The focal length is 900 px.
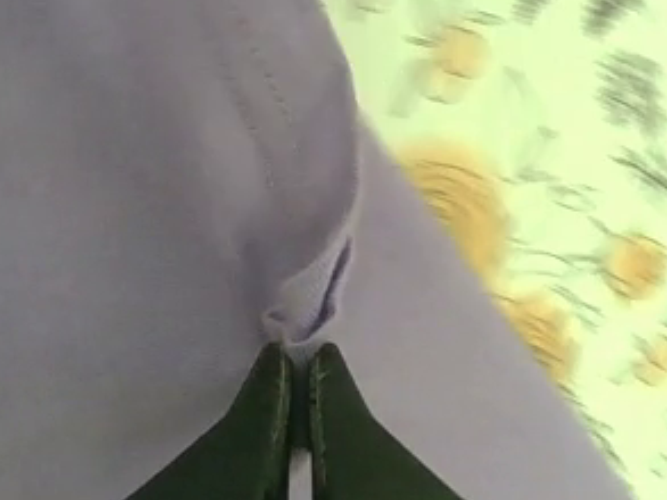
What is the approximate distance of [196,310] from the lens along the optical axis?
17.5 cm

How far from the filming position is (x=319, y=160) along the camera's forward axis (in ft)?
0.548

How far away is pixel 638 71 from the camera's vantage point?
0.712 ft

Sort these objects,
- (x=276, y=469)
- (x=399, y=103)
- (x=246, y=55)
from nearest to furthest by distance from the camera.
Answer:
(x=276, y=469)
(x=246, y=55)
(x=399, y=103)

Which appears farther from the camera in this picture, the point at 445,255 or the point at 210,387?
the point at 445,255

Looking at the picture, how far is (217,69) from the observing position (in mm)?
163

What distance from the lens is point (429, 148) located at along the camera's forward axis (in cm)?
20.4

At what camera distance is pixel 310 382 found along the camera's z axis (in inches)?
4.89

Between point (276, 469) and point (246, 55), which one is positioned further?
point (246, 55)

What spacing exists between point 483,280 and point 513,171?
0.027 m

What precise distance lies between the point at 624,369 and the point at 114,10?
15.5 cm

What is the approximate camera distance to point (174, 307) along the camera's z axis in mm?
174

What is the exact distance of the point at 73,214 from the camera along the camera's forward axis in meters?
0.167

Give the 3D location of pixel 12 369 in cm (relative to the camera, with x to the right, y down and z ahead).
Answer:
(-6.2, 2.3, 17.0)

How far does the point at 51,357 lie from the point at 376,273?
2.82 inches

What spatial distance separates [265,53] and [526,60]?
0.073 m

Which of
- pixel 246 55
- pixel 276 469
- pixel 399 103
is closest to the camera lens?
pixel 276 469

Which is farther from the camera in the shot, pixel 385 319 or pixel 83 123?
pixel 385 319

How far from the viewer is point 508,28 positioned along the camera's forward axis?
204 millimetres

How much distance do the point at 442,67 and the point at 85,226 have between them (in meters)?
0.087

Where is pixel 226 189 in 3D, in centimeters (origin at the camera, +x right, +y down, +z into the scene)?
(-2.0, -1.1, 16.9)

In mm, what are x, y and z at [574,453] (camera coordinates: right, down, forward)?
(61, 52, 229)
